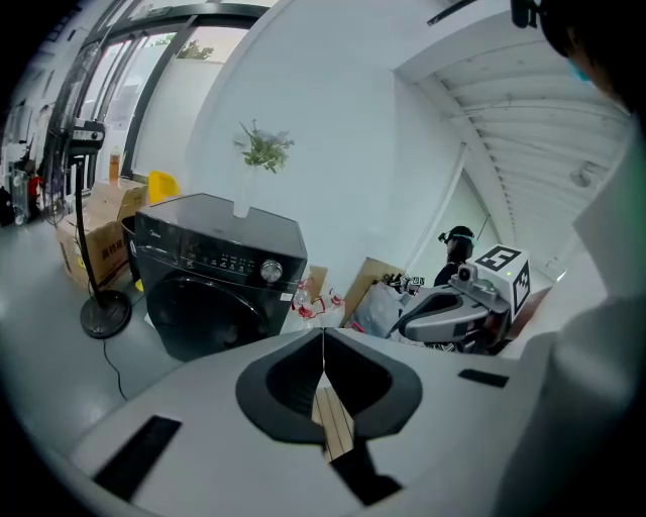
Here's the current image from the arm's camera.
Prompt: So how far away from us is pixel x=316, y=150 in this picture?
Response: 96 centimetres

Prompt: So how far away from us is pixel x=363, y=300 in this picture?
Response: 166 centimetres

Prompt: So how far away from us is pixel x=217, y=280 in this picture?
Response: 41 centimetres

